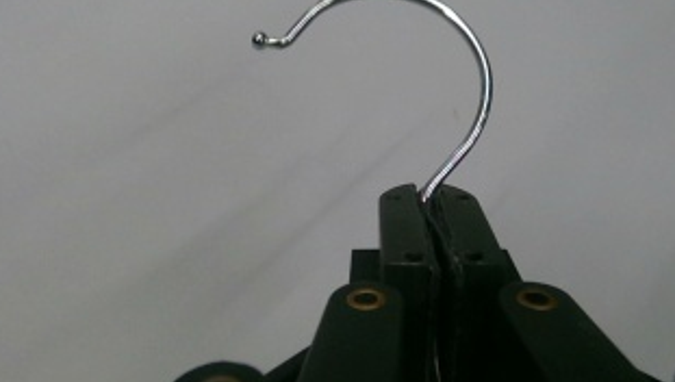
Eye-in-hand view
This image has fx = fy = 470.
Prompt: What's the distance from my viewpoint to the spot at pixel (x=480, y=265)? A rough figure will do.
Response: Approximately 8 centimeters.

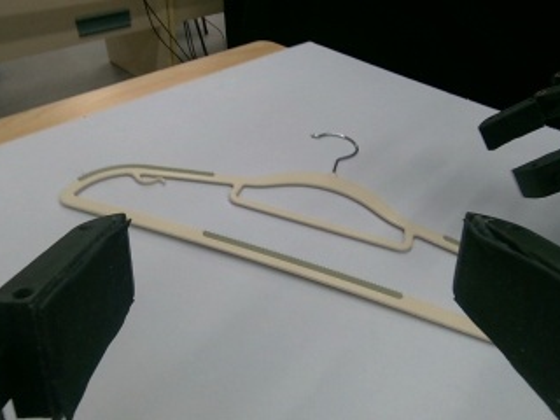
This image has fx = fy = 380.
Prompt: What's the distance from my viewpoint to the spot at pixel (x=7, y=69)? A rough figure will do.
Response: Approximately 183 centimeters.

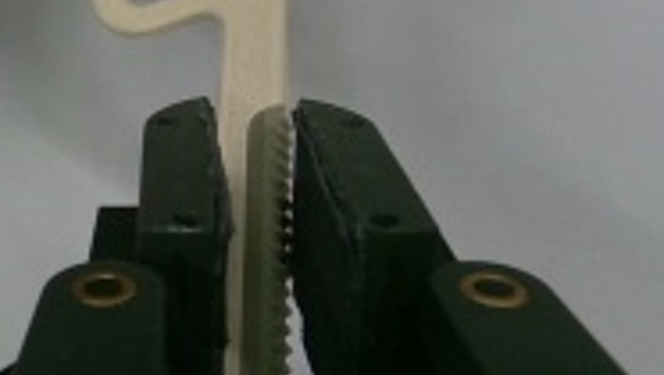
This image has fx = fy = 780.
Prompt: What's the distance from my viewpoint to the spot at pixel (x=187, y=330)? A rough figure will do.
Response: Approximately 8 centimeters.

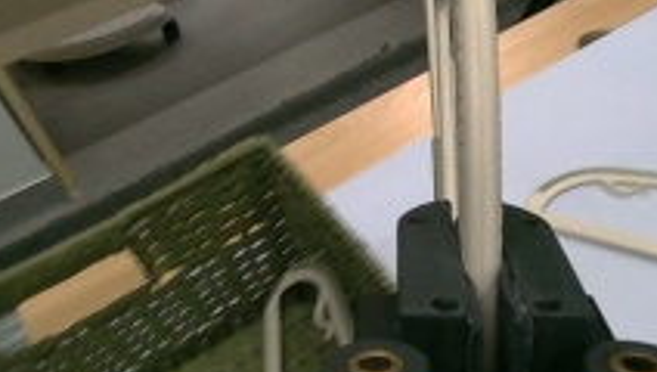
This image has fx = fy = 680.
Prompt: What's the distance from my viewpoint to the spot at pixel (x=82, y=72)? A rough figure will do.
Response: Approximately 197 centimeters.

